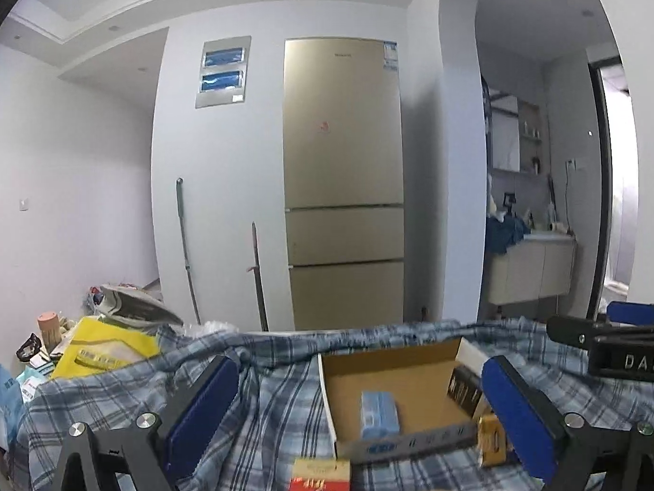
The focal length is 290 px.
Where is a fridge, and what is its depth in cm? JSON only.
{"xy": [341, 141], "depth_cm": 116.5}
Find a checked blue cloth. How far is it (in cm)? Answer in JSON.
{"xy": [275, 423], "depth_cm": 31.9}
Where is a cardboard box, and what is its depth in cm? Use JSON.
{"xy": [415, 373], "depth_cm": 43.7}
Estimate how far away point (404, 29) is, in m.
1.504
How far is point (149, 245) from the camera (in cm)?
271.2
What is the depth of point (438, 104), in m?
1.339
